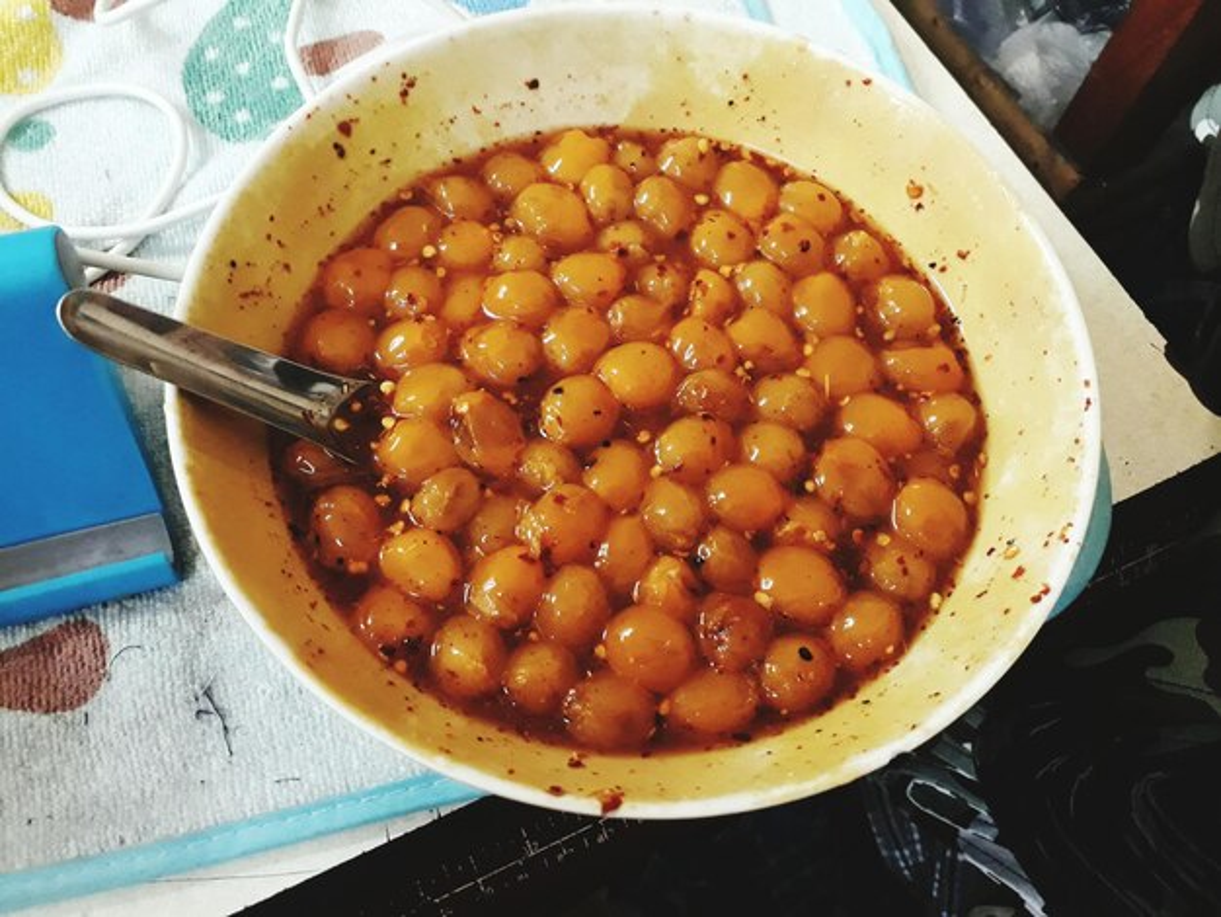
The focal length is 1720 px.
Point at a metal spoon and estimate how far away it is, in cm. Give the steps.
Position in the image: (219, 367)
Endpoints: (59, 305), (363, 438)
Span in the image = √((363 - 59)² + (438 - 305)²) = 332 px
Actual span ≈ 8.5 cm
Depth = focal length · actual span / span in the image = 1720 · 8.5 / 332 = 44.0 cm
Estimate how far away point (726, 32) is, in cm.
52.3
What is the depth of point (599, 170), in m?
0.53
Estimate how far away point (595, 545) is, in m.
0.47
